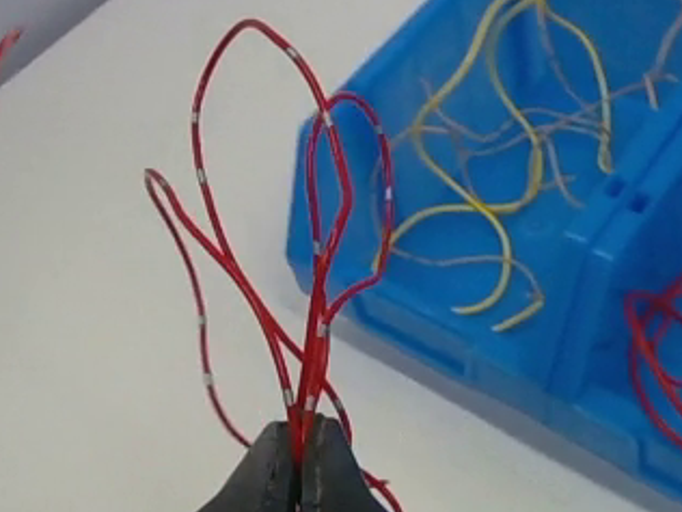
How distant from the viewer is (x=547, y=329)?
1.144ft

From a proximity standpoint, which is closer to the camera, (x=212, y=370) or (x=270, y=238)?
(x=212, y=370)

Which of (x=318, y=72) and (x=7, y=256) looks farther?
(x=318, y=72)

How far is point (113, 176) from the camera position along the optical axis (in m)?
0.59

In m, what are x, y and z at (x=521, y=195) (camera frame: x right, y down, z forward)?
(0.102, -0.034, 0.489)

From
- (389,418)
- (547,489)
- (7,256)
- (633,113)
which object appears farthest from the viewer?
(7,256)

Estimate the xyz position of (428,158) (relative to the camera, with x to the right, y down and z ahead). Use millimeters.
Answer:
(48, -52, 474)

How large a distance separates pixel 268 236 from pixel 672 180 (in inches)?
9.97

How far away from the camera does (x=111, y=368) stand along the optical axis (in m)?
0.49

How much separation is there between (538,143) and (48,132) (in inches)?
14.11

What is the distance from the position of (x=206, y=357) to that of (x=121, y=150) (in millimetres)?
201

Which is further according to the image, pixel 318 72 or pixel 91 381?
pixel 318 72

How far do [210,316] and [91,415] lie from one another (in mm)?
87

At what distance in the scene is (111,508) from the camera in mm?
428

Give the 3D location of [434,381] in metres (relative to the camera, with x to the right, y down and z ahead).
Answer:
(0.048, 0.064, 0.433)

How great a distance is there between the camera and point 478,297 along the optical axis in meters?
0.45

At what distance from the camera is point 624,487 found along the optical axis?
1.235ft

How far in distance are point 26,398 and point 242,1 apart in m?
0.36

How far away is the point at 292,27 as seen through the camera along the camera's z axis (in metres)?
0.65

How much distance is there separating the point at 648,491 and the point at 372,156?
208mm

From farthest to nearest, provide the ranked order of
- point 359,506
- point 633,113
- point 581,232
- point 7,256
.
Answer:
point 7,256 → point 633,113 → point 581,232 → point 359,506

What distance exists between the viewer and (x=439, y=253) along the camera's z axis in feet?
1.56

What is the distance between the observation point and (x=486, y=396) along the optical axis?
0.42 m
